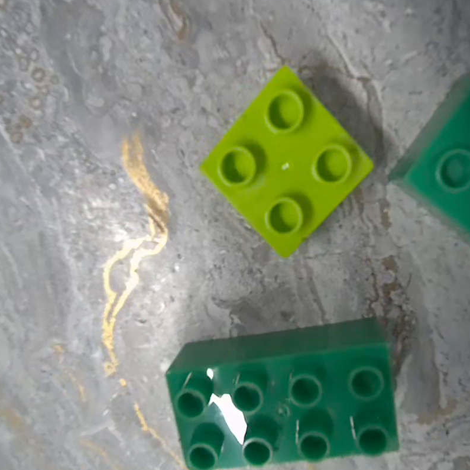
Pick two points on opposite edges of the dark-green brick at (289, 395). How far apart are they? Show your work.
True span ~ 5.9 cm
Edge pixels: (172, 407), (394, 385)
Span in the image = sqrt((394 - 172)**2 + (407 - 385)**2) = 223 px
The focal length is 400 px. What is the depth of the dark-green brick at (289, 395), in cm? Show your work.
Distance from the camera = focal length * true span / span in the image = 400 * 5.9 / 223 = 10.6 cm
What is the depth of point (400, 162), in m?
0.11
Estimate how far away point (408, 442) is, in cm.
13.0
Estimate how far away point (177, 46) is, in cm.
10.8
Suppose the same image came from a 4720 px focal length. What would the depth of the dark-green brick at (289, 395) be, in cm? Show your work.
Distance from the camera = focal length * true span / span in the image = 4720 * 5.9 / 223 = 124.9 cm
